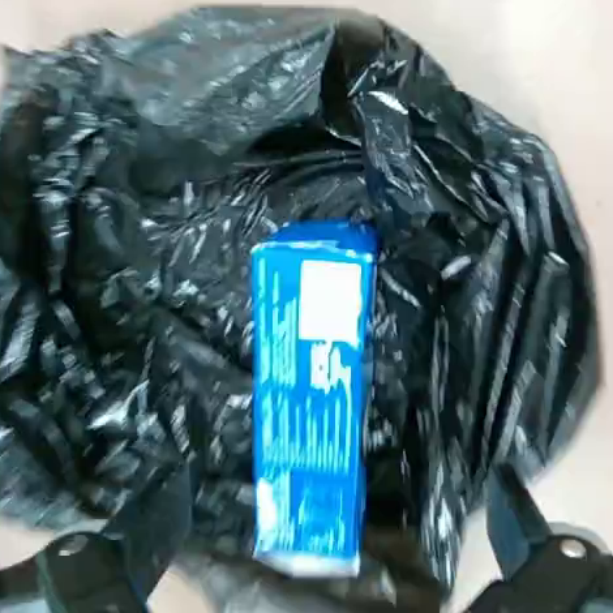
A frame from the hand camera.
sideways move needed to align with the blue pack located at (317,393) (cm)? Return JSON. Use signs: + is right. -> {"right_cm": -1.8}
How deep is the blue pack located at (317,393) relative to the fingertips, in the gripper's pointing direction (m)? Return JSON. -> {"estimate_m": 0.086}
